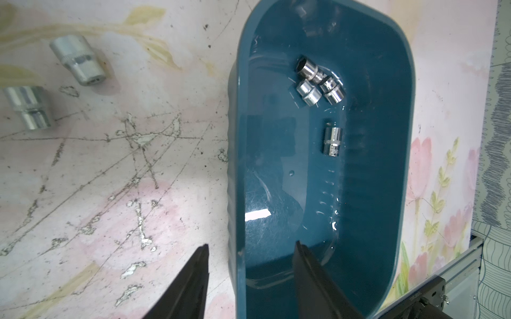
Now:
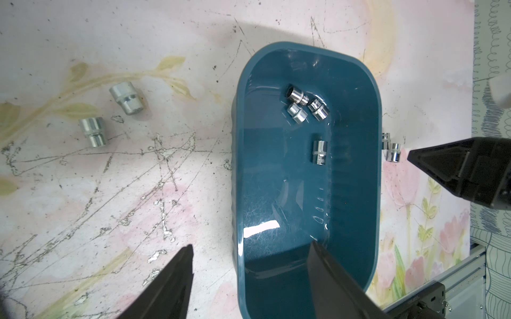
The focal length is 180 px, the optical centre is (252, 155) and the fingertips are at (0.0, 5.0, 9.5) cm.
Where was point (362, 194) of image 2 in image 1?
[382, 191]
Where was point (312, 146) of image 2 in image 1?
[323, 133]
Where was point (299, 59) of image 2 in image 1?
[313, 22]
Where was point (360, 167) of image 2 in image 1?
[381, 159]
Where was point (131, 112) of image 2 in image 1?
[86, 81]
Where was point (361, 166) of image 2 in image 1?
[383, 158]
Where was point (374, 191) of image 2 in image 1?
[398, 189]
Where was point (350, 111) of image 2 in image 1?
[370, 93]
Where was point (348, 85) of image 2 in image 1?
[372, 58]
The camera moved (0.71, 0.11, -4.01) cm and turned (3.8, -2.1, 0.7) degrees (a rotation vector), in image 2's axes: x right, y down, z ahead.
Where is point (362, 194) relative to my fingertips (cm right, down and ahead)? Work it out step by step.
In image 1: (382, 191)
Lens distortion: small
Without the rotation = (382, 191) rotated by (-3.8, 2.1, -0.7) degrees = (395, 203)
Parallax in x = 395 - 362 = 33 px
Pixels from centre = 395 - 252 = 143 px
Depth = (focal length * move right - pixels from centre * move ahead) / parallax = (180 * 0.71 - 143 * (-4.01)) / 33 = (127.8 - (-573.43)) / 33 = 701.23 / 33 = 21.2 cm
Right of the camera: about 13.0 cm
Down from the camera: about 4.3 cm
From the fingertips = (right, down, depth) - fingertips = (13.0, 4.3, 21.2) - (0.0, 5.0, 9.5) = (13.0, -0.7, 11.7) cm
Is that point where the fingertips would close? no
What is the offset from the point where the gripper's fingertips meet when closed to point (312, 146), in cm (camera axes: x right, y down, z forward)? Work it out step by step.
In image 1: (323, 133)
Lens distortion: small
Without the rotation = (323, 133) rotated by (-3.8, 2.1, -0.7) degrees = (330, 144)
Parallax in x = 330 - 312 = 18 px
Pixels from centre = 330 - 252 = 78 px
Depth = (focal length * move right - pixels from centre * move ahead) / parallax = (180 * 0.71 - 78 * (-4.01)) / 18 = (127.8 - (-312.78)) / 18 = 440.58 / 18 = 24.5 cm
Right of the camera = (x - centre x) * depth / focal length = (312 - 252) * 24.5 / 180 = 8.2 cm
Down from the camera = (y - centre y) * depth / focal length = (146 - 155) * 24.5 / 180 = -1.2 cm
From the fingertips = (right, down, depth) - fingertips = (8.2, -1.2, 24.5) - (0.0, 5.0, 9.5) = (8.2, -6.2, 15.0) cm
Is that point where the fingertips would close? no
